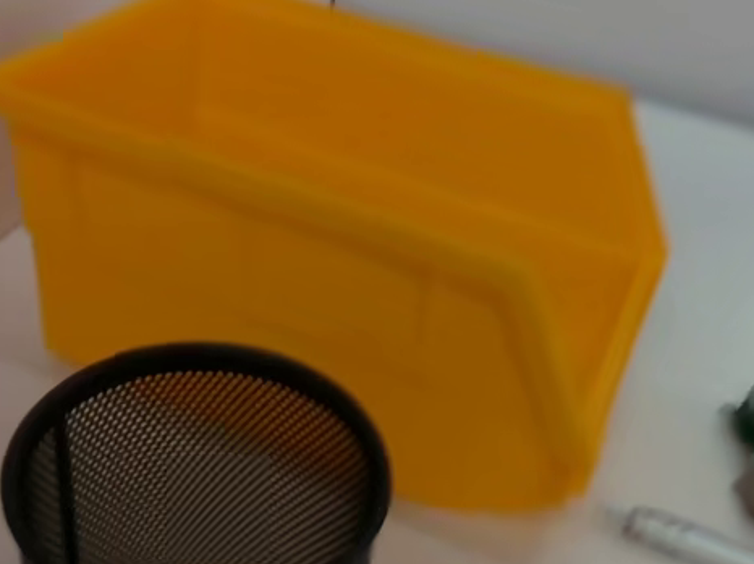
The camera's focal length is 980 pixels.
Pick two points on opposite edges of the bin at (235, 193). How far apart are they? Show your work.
Actual span ≈ 22.1 cm
Edge pixels: (15, 151), (637, 329)
Span in the image = √((637 − 15)² + (329 − 151)²) = 647 px
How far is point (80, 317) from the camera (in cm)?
36.1
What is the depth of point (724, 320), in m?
0.471
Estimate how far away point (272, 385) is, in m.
0.250
